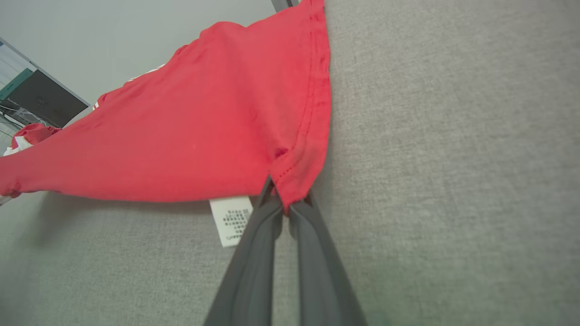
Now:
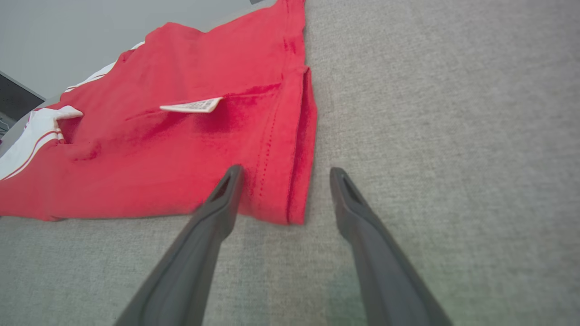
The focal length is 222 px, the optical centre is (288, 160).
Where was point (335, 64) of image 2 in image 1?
[356, 35]
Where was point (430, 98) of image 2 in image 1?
[429, 46]
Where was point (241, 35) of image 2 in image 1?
[279, 27]
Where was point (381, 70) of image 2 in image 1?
[392, 35]
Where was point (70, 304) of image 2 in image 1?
[144, 212]
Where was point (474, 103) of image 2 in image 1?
[463, 45]
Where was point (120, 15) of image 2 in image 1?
[165, 30]
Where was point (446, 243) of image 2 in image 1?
[442, 127]
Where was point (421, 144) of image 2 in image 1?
[423, 73]
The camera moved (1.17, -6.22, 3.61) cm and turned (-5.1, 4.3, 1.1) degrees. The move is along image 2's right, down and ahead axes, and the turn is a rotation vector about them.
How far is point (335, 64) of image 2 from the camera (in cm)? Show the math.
Same point in image 1: (356, 35)
Lens distortion: small
Without the rotation = (356, 35) rotated by (5.1, -4.3, -1.1) degrees = (339, 9)
Shift in y = 9 - 64 = -55 px
Pixels from centre = 9 - 160 = -151 px
Depth = (focal length * move down - pixels from centre * move ahead) / shift = (222 * (-6.22) - (-151) * 3.61) / (-55) = (-1380.84 - (-545.11)) / (-55) = -835.73 / (-55) = 15.2 cm
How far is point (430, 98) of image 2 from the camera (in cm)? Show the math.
Same point in image 1: (429, 46)
Lens distortion: small
Without the rotation = (429, 46) rotated by (5.1, -4.3, -1.1) degrees = (411, 23)
Shift in y = 23 - 98 = -75 px
Pixels from centre = 23 - 160 = -137 px
Depth = (focal length * move down - pixels from centre * move ahead) / shift = (222 * (-6.22) - (-137) * 3.61) / (-75) = (-1380.84 - (-494.57)) / (-75) = -886.27 / (-75) = 11.8 cm
